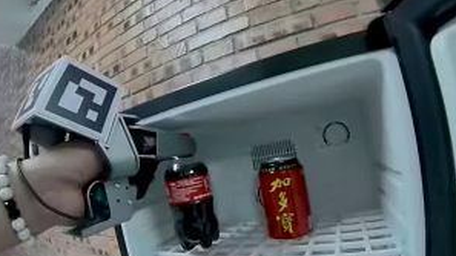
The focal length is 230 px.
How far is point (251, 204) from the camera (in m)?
0.460
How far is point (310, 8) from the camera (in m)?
0.587
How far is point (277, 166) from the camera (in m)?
0.304
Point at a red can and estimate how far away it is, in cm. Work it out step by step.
Pixel: (286, 198)
Endpoints: (277, 157), (290, 240)
Span in pixels = √((290 - 277)² + (240 - 157)²) = 84 px
Real span ≈ 11.4 cm
Depth = focal length · real span / span in pixels = 230 · 11.4 / 84 = 31.2 cm
